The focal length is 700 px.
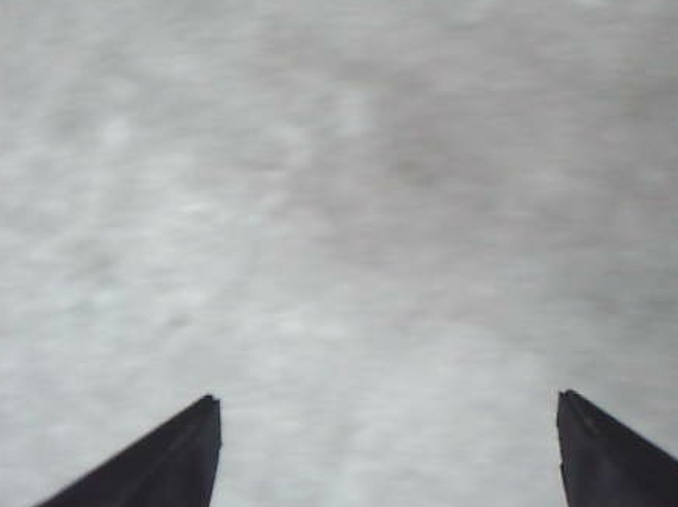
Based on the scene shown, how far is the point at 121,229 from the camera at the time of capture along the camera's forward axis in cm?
20.0

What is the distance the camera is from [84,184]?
202 millimetres

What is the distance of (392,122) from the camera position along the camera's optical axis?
0.181 m

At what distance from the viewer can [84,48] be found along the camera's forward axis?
20.0 centimetres

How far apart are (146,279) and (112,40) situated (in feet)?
0.217

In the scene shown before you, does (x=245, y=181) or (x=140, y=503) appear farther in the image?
(x=245, y=181)

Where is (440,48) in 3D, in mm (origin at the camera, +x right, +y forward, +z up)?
(26, 177, 52)

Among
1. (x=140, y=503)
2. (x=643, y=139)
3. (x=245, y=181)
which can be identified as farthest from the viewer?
(x=245, y=181)

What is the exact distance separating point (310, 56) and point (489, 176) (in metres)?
0.057

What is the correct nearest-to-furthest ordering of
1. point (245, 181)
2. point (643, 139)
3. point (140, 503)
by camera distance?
point (140, 503) → point (643, 139) → point (245, 181)

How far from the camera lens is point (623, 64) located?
16.7 cm

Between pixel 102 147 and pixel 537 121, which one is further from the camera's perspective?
pixel 102 147

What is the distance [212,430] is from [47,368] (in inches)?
4.37

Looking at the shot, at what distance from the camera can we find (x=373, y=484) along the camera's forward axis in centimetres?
18.7

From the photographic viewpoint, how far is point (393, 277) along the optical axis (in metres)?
0.183

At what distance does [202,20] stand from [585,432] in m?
0.145

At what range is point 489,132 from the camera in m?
0.175

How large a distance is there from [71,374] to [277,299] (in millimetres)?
65

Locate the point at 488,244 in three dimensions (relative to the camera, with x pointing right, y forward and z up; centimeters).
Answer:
(3.8, 17.7, 0.2)

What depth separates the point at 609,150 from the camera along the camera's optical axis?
16.9 cm

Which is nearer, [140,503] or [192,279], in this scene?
[140,503]

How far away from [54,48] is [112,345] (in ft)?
0.278

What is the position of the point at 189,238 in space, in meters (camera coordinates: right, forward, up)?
(-0.041, 0.196, 0.004)
